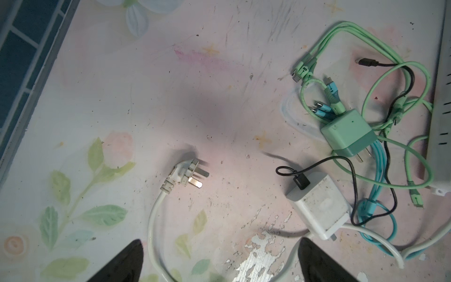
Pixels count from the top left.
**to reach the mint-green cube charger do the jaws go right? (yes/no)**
yes

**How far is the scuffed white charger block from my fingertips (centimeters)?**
15.7 centimeters

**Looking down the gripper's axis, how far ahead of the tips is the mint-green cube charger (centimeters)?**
12.7 centimeters

